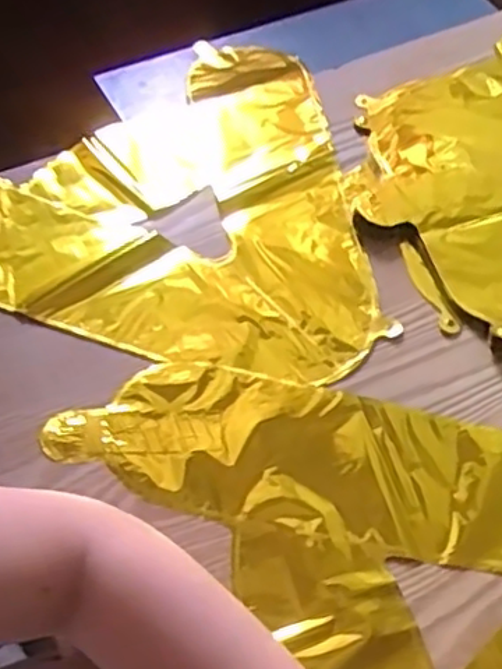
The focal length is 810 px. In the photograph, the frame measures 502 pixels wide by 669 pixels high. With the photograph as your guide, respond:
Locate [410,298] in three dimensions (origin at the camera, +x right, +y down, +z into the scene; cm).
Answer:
(11.7, -2.7, 59.5)

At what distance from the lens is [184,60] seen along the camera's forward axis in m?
0.78

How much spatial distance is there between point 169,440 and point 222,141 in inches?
11.50

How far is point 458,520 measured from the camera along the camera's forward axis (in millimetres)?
495

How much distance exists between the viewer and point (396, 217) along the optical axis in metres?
0.63

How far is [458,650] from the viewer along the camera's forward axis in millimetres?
451

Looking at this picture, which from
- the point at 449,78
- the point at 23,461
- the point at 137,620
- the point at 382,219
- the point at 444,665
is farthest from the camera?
the point at 449,78

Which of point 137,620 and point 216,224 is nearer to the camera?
point 137,620

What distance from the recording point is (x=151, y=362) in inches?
21.50

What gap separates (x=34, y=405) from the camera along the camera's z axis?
1.717 ft

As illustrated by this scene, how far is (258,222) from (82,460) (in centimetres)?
23.7

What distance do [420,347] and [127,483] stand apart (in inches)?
8.89

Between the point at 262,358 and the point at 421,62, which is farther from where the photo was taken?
the point at 421,62

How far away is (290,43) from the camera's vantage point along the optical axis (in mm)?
857

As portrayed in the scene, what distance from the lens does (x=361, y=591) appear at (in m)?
0.47

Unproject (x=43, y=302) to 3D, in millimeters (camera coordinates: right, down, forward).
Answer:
(-148, -23, 572)

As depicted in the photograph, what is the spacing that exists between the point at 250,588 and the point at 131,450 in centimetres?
11.6

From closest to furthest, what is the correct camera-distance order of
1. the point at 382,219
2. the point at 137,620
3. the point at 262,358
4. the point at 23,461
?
the point at 137,620 → the point at 23,461 → the point at 262,358 → the point at 382,219

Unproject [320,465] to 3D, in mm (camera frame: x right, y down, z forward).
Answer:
(44, 83, 512)

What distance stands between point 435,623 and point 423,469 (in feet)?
0.32

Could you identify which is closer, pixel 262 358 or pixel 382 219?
pixel 262 358

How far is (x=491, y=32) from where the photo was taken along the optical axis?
30.88 inches

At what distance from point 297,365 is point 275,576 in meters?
0.15
